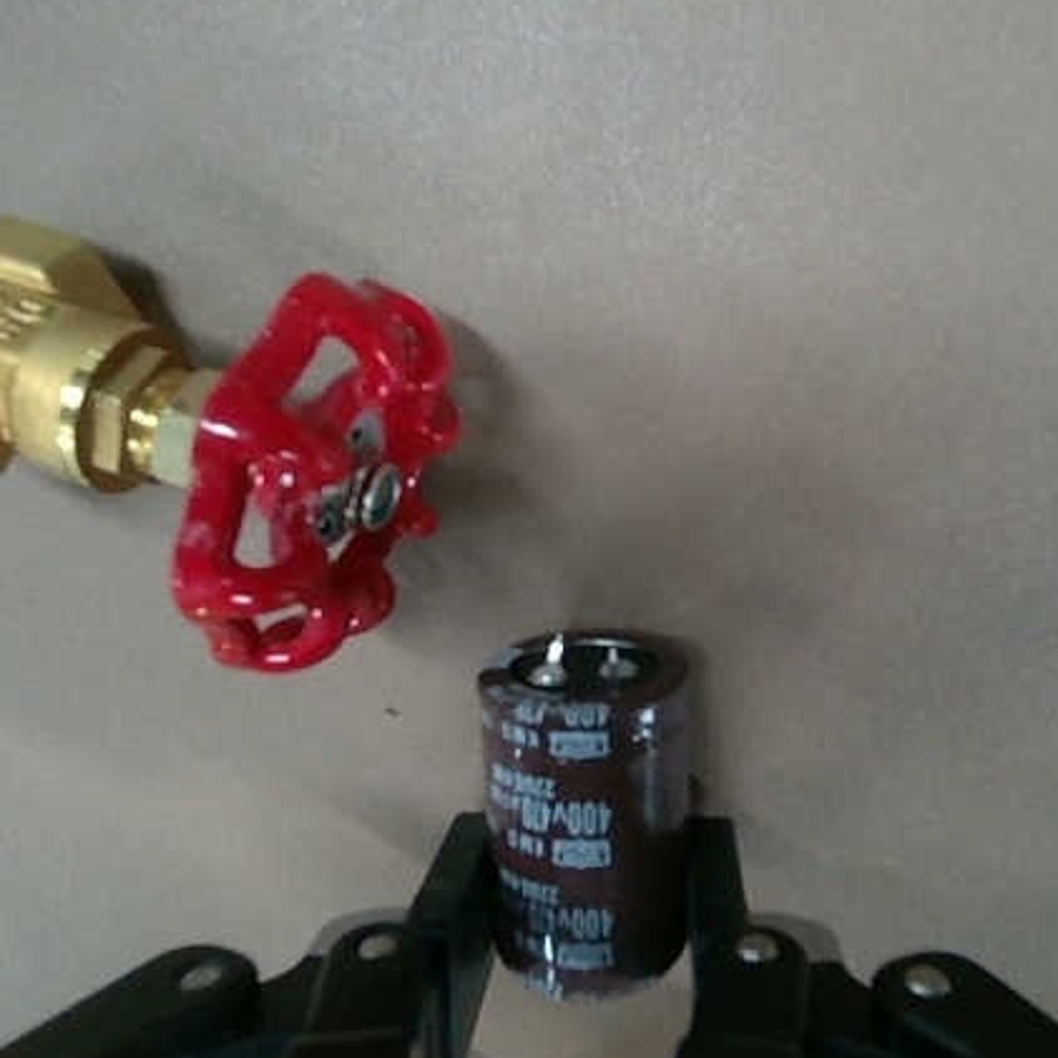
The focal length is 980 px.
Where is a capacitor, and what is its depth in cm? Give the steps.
Position in the image: (584, 709)
Opposite edges: (583, 634), (583, 998)
Size in the image = 998 − 634 = 364 px
True size ≈ 5.2 cm
Distance from the camera = focal length × true size / size in the image = 980 × 5.2 / 364 = 14.0 cm
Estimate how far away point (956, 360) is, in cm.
13.9
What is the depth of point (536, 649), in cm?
14.9
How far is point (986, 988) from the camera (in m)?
0.109
